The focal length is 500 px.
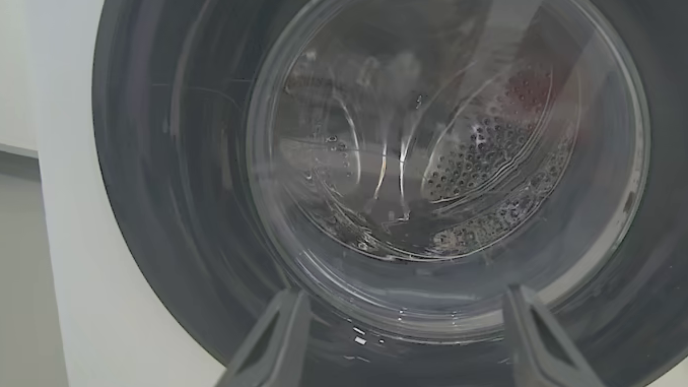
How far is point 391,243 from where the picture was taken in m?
0.422

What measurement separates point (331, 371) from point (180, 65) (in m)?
0.247

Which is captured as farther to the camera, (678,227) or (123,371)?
(123,371)

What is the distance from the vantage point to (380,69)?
35.4 centimetres

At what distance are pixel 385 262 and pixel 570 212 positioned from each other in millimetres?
158

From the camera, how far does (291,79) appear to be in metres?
0.348

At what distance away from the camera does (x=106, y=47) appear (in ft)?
1.008

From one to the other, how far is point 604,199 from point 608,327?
9.8 centimetres

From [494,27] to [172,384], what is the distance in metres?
0.395

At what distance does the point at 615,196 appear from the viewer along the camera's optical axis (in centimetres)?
35.0

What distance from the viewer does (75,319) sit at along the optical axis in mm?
423

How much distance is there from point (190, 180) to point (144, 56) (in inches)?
3.25

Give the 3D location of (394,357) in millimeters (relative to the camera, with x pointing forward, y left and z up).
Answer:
(392, -40, -132)

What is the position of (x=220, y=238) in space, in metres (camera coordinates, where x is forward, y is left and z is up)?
(0.364, 0.087, -0.033)

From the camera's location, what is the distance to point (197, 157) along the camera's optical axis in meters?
0.342

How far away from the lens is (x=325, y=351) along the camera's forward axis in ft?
1.280

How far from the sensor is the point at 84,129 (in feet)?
1.159

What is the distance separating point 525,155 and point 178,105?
25.0 cm

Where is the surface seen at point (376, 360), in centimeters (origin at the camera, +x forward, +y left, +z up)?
(39.2, -2.6, -13.4)
